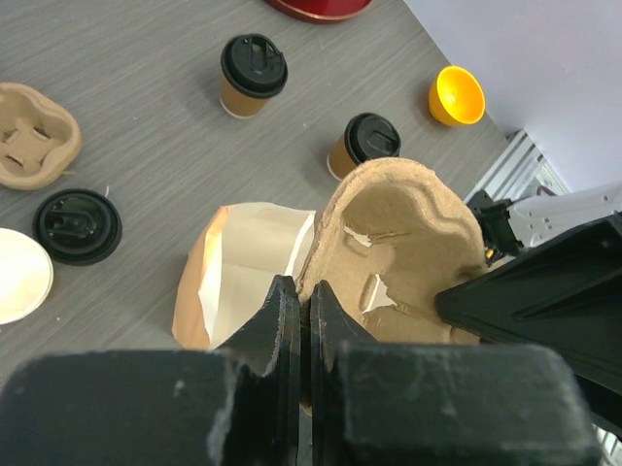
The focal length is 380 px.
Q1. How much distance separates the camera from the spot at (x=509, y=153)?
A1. Somewhere near 79.7 cm.

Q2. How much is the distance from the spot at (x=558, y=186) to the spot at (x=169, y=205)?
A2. ~80.6 cm

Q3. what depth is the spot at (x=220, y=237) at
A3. 27.1 cm, roughly.

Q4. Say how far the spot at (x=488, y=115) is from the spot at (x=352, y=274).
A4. Somewhere around 75.3 cm.

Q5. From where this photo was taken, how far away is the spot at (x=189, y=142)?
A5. 53.8 cm or so.

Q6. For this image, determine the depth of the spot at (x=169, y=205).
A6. It's about 51.2 cm away.

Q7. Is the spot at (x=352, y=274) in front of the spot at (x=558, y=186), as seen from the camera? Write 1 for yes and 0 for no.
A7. 1

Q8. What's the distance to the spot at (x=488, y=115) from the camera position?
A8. I'd say 79.6 cm.

